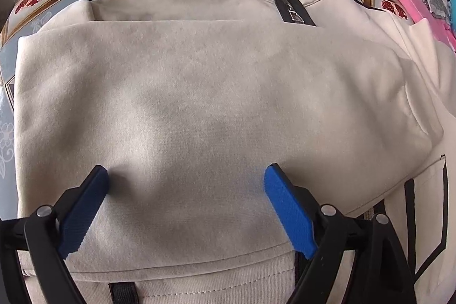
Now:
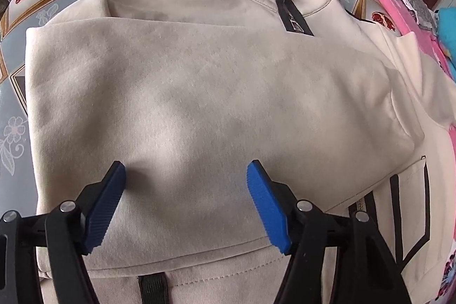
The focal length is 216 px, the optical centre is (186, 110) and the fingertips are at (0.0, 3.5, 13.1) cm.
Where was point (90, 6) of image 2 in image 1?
[75, 12]
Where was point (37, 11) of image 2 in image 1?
[32, 19]
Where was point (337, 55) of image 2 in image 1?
[342, 45]
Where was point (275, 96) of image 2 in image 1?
[268, 93]
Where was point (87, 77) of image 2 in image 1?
[67, 83]
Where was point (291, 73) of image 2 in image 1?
[288, 68]
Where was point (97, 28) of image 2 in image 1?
[79, 34]
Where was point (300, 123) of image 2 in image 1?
[297, 124]
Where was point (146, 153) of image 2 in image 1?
[120, 158]
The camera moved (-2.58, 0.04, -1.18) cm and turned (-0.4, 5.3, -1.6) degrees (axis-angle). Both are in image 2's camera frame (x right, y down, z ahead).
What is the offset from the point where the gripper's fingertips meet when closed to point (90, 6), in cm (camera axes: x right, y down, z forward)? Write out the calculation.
Match in image 1: (75, 12)
Lens distortion: too large to triangulate
Depth by eye ≈ 16.3 cm
Right of the camera ≈ -8.7 cm
Down from the camera ≈ -9.3 cm
From the fingertips = (right, down, depth) - fingertips = (-8.7, -9.3, 16.3) - (0.0, 3.5, 13.1) = (-8.7, -12.8, 3.2) cm
Between the fingers? no
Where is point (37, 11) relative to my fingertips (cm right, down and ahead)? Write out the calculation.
Match in image 1: (32, 19)
Lens distortion: too large to triangulate
Depth by eye ≈ 18.7 cm
Right of the camera ≈ -17.5 cm
Down from the camera ≈ -11.7 cm
From the fingertips = (right, down, depth) - fingertips = (-17.5, -11.7, 18.7) - (0.0, 3.5, 13.1) = (-17.5, -15.2, 5.6) cm
Between the fingers? no
